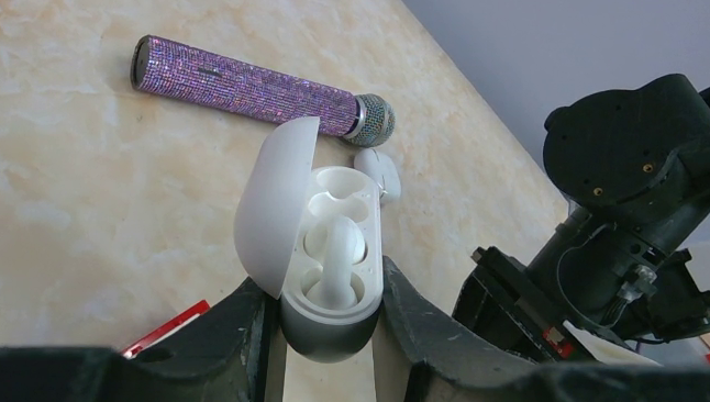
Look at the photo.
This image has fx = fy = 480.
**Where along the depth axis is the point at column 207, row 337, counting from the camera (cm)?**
8.4 cm

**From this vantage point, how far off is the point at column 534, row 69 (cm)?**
78.9 cm

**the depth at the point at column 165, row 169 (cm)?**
30.8 cm

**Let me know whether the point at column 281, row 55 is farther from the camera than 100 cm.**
no

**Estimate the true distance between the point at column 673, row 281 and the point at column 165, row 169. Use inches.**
20.6 in

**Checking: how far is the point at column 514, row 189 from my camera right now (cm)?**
68.1 cm

